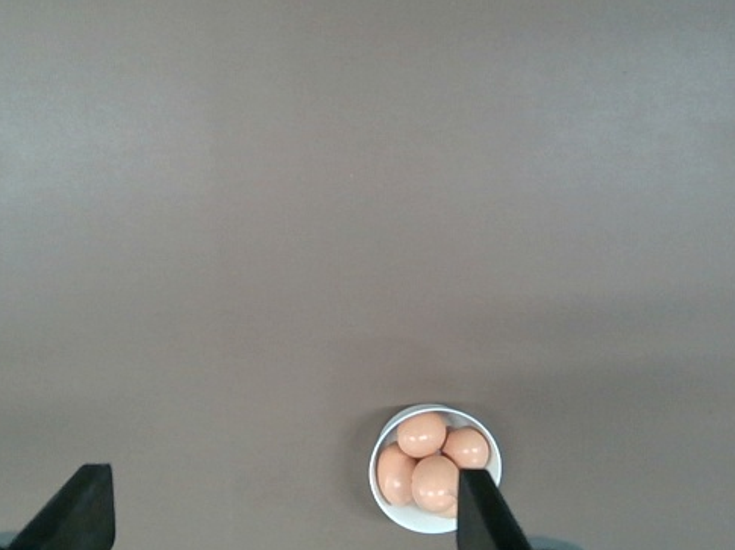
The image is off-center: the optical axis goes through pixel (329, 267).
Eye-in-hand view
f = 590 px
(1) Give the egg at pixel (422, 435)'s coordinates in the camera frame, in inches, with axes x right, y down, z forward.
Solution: (3.2, 5.8, 20.2)
